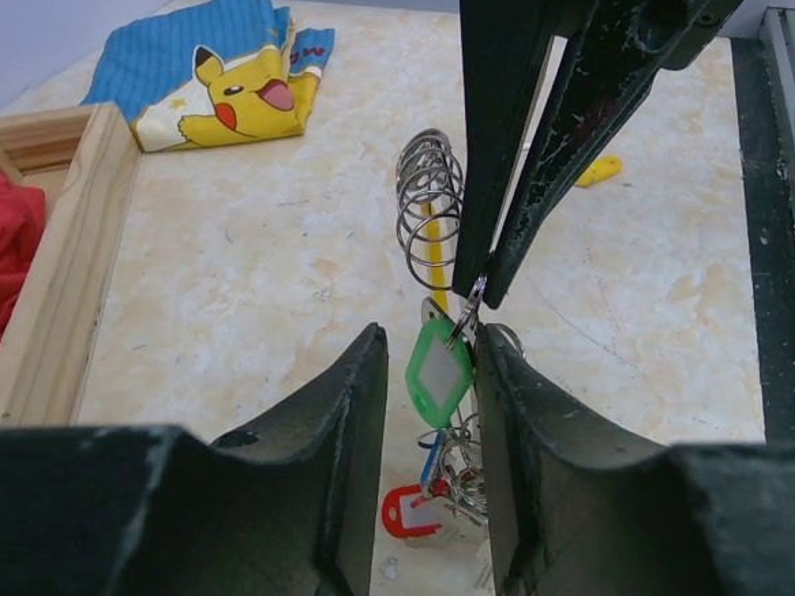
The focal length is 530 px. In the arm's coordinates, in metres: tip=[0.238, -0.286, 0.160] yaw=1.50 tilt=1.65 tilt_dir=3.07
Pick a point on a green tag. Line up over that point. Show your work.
Green tag: pixel (441, 370)
Spot straight below the gripper: (432, 341)
Error right in the image ≈ 0.001 m
Error up in the image ≈ -0.005 m
Image right, in the arm's axes = (cos(yaw), sin(yaw)) = (cos(1.50), sin(1.50)) = (0.071, 0.997)
Image up, in the arm's axes = (-sin(yaw), cos(yaw)) = (-0.997, 0.071)
Move = error right × image right + error up × image up = 0.001 × (0.071, 0.997) + (-0.005) × (-0.997, 0.071) = (0.005, 0.001) m
Target = tip + move = (0.238, -0.286) + (0.005, 0.001) = (0.243, -0.285) m
Distance to move = √(0.005² + 0.001²) = 0.005 m
Lined up to begin with (within 0.02 m)? 0.005 < 0.02, so yes
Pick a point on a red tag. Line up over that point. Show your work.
Red tag: pixel (408, 514)
Spot straight below the gripper: (432, 341)
Error right in the image ≈ -0.027 m
Error up in the image ≈ 0.003 m
Image right, in the arm's axes = (cos(yaw), sin(yaw)) = (cos(1.50), sin(1.50)) = (0.071, 0.997)
Image up, in the arm's axes = (-sin(yaw), cos(yaw)) = (-0.997, 0.071)
Move = error right × image right + error up × image up = -0.027 × (0.071, 0.997) + 0.003 × (-0.997, 0.071) = (-0.005, -0.027) m
Target = tip + move = (0.238, -0.286) + (-0.005, -0.027) = (0.233, -0.313) m
Distance to move = √((-0.005)² + (-0.027)²) = 0.027 m
Lined up to begin with (within 0.02 m)? 0.027 ≥ 0.02, so no
